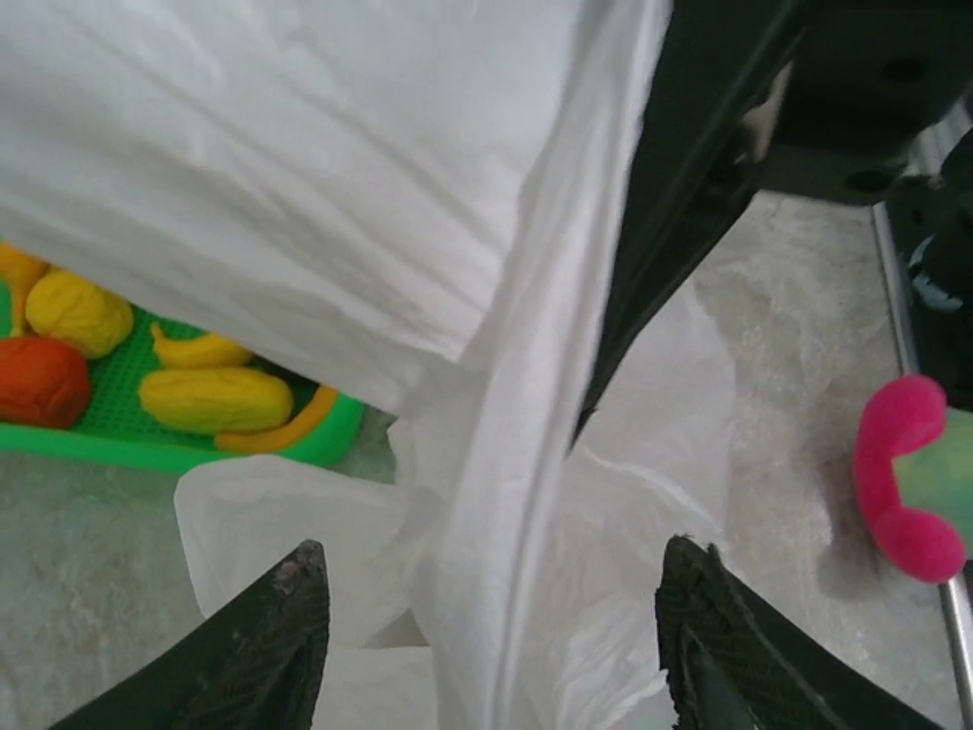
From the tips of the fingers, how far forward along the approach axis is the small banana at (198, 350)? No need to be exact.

13 in

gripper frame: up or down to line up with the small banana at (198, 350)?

Down

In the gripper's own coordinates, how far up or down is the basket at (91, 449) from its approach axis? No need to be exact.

Down by 5 in

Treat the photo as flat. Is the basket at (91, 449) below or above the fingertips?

Above

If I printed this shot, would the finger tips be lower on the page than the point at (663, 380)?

Yes

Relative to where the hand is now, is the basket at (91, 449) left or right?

Left

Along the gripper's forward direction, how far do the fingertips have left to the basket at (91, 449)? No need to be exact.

9 in

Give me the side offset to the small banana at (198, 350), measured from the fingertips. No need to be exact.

Left by 9 in

